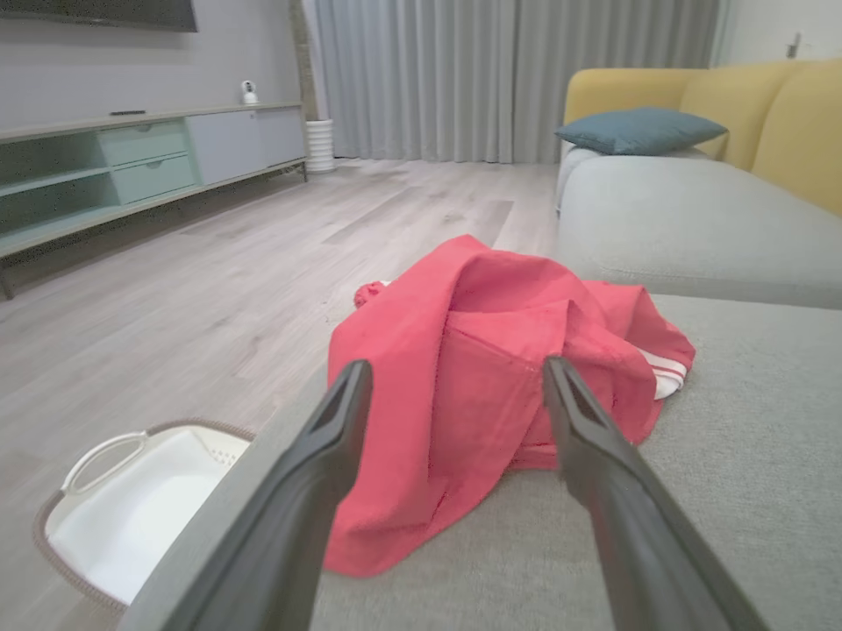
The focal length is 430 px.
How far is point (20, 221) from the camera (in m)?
1.51
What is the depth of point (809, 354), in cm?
35.0
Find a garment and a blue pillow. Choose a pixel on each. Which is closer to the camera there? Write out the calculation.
Garment: at (456, 331), depth ≈ 22.9 cm
Blue pillow: at (647, 130), depth ≈ 155.1 cm
Depths: 22.9 < 155.1
Closer to the camera: garment
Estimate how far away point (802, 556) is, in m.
0.21
